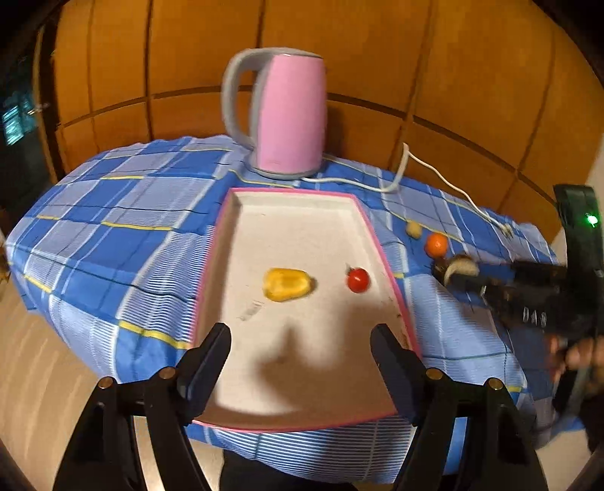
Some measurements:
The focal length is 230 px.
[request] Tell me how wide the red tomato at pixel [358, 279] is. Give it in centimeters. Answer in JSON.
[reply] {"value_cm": 2.6}
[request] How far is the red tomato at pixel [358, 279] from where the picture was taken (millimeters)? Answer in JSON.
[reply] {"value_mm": 233}
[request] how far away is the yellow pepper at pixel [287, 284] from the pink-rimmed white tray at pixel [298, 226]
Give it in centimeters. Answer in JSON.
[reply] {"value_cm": 12.2}
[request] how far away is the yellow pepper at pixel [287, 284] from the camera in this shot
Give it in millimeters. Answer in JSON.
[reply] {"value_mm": 213}
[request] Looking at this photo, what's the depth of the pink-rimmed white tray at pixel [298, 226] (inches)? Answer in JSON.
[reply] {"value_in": 12.3}
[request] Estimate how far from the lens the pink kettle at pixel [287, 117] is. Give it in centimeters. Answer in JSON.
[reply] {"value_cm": 32.4}
